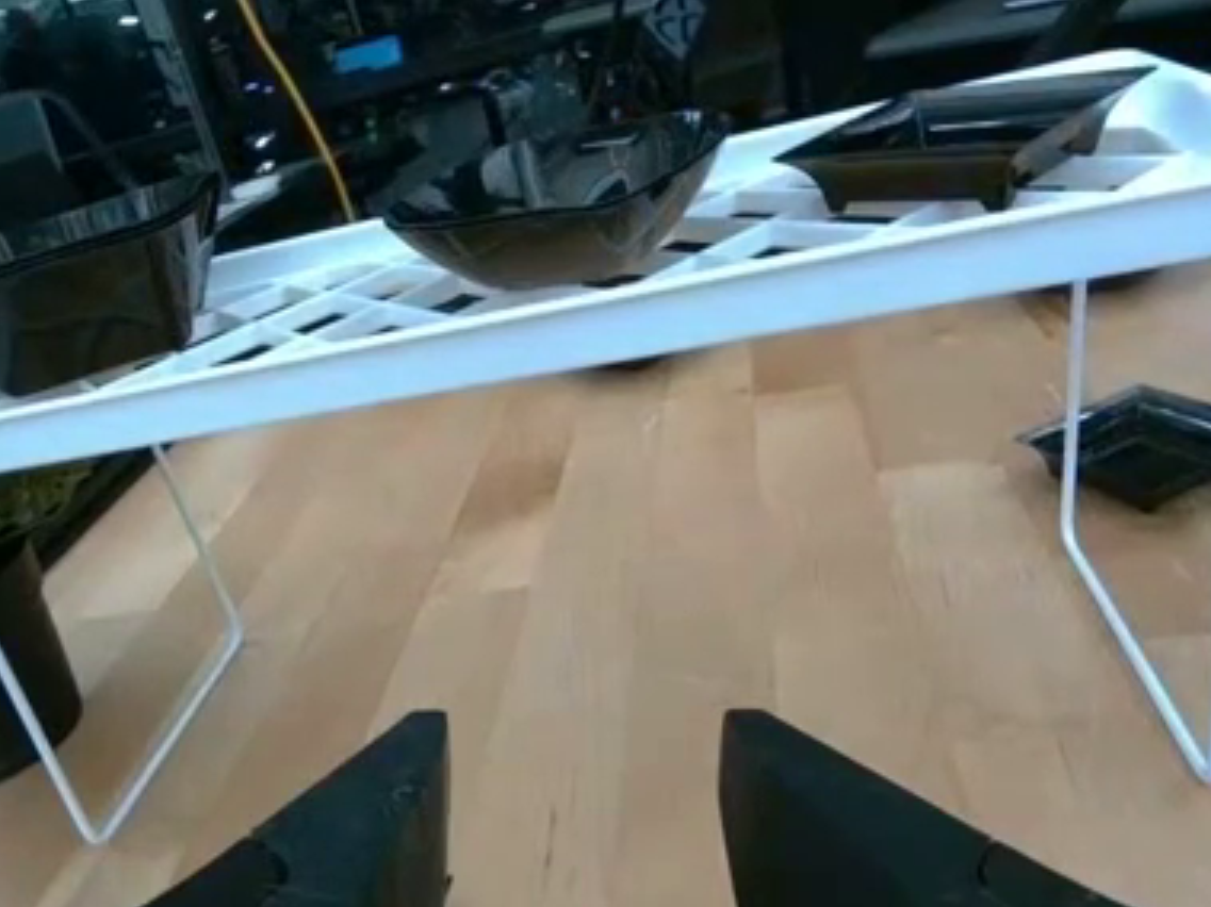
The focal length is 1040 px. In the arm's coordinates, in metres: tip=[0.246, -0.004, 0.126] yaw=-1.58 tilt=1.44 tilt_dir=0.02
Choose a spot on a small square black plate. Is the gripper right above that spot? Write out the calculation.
Small square black plate: pixel (1158, 442)
Spot straight below the gripper: below the image
Offset right in the image: about 0.208 m
Offset up in the image: about 0.257 m
Image right, in the arm's axes = (cos(yaw), sin(yaw)) = (cos(-1.58), sin(-1.58)) = (-0.009, -1.000)
Image up, in the arm's axes = (-sin(yaw), cos(yaw)) = (1.000, -0.009)
Move = offset right * image right + offset up * image up = 0.208 * (-0.009, -1.000) + 0.257 * (1.000, -0.009) = (0.255, -0.210) m
Goal = tip + move = (0.246, -0.004) + (0.255, -0.210) = (0.501, -0.214) m
Distance to move = sqrt(0.255^2 + (-0.210)^2) = 0.330 m
Lined up (within 0.02 m)? 0.330 >= 0.02, so no
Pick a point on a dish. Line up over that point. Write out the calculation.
Dish: pixel (589, 218)
Spot straight below the gripper: below the image
Offset right in the image: about 0.018 m
Offset up in the image: about 0.144 m
Image right, in the arm's axes = (cos(yaw), sin(yaw)) = (cos(-1.58), sin(-1.58)) = (-0.009, -1.000)
Image up, in the arm's axes = (-sin(yaw), cos(yaw)) = (1.000, -0.009)
Move = offset right * image right + offset up * image up = 0.018 * (-0.009, -1.000) + 0.144 * (1.000, -0.009) = (0.144, -0.019) m
Goal = tip + move = (0.246, -0.004) + (0.144, -0.019) = (0.390, -0.023) m
Distance to move = sqrt(0.144^2 + (-0.019)^2) = 0.145 m
Lined up already (within 0.02 m)? 0.145 >= 0.02, so no
